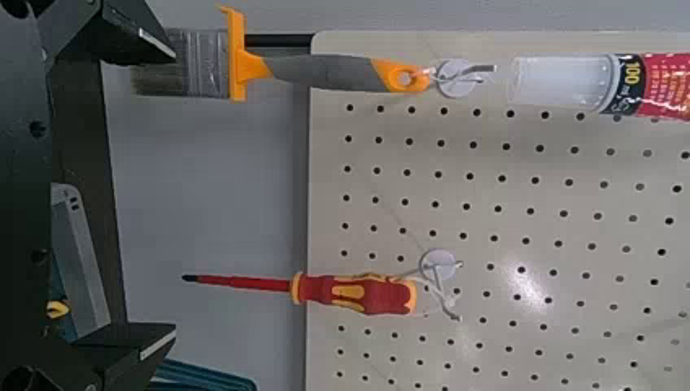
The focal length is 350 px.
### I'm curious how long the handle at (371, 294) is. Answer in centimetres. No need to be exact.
Roughly 10cm at its longest.

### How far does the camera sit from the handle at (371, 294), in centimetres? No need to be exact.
27cm, roughly.

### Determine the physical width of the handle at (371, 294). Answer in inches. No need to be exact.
1in, roughly.

